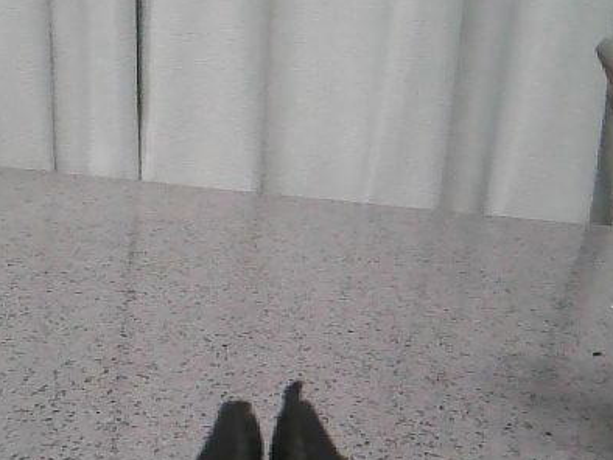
1. Estimate, in the real 3D scene, the distance from pixel x=391, y=196 to pixel x=521, y=373. Use mm. Answer in a sentence.
The estimated distance from pixel x=521, y=373 to pixel x=391, y=196 is 301 mm.
2. Estimate, in the real 3D scene, the distance from pixel x=579, y=83 to pixel x=588, y=369. Use mm. Answer in a sentence.
The estimated distance from pixel x=588, y=369 to pixel x=579, y=83 is 336 mm.
3. Estimate, in the real 3D scene, the distance from pixel x=560, y=213 to pixel x=492, y=338. Use mm. Answer in a sentence.
The estimated distance from pixel x=492, y=338 to pixel x=560, y=213 is 304 mm.
4. Going by depth from the camera, is pixel x=579, y=83 the nearer one relative to pixel x=500, y=375?
No.
5. distance camera pixel x=521, y=373
Use mm. Answer in a sentence.
The range from the camera to pixel x=521, y=373 is 392 mm.
6. What's the camera depth reading for pixel x=492, y=338 (mm)? Answer in a sentence.
Relative to the camera, pixel x=492, y=338 sits at a depth of 430 mm.
7. is pixel x=588, y=369 nearer to camera compared to pixel x=391, y=196
Yes.
8. Report the depth value at pixel x=560, y=213. Use mm. Answer in a sentence.
Seen from the camera, pixel x=560, y=213 lies at a depth of 698 mm.
